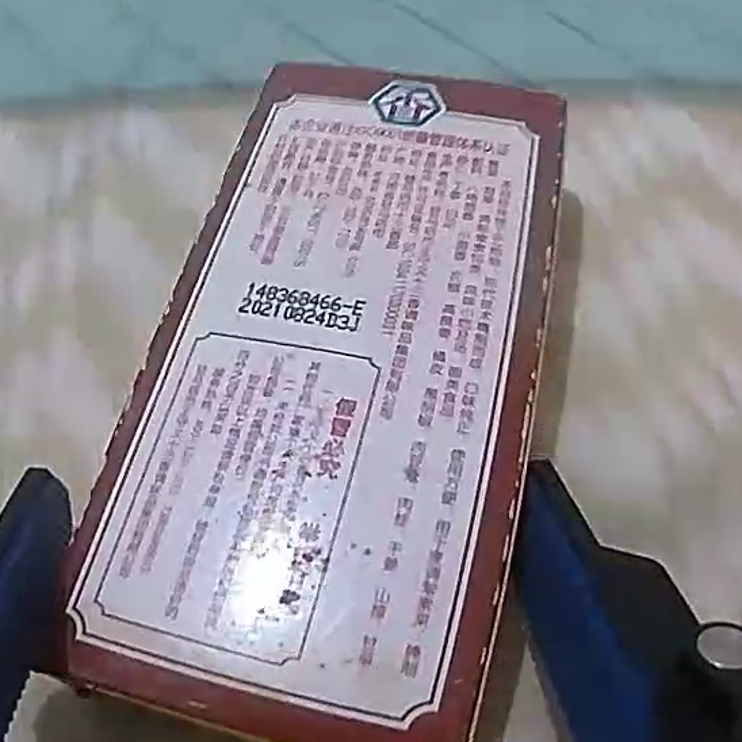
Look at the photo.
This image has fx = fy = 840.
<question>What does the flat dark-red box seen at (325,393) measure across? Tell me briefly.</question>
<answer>Maybe 5.5 cm.</answer>
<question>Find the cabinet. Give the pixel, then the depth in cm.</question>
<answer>No cabinet in view, so I can't say.</answer>
